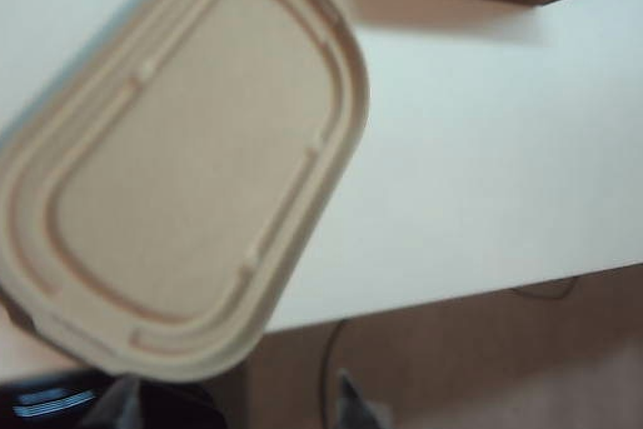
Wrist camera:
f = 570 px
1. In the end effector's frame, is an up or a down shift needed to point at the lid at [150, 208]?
down
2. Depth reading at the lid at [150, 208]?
228 mm
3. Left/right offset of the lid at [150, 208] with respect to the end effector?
49 mm to the left
